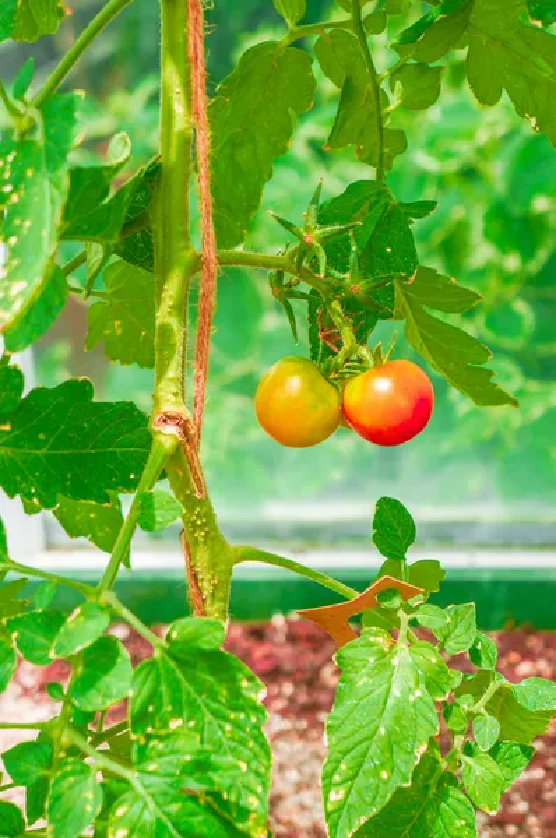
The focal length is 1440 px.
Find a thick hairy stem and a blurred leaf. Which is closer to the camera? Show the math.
Thick hairy stem: at (201, 545), depth ≈ 65.7 cm
Blurred leaf: at (253, 130), depth ≈ 75.4 cm
Compare the depths: 65.7 < 75.4
Closer: thick hairy stem
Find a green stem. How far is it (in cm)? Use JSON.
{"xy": [132, 517], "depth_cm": 57.9}
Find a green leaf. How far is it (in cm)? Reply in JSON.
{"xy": [207, 712], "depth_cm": 55.8}
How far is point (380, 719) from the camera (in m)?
0.62
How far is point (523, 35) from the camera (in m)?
0.69
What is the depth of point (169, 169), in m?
0.62
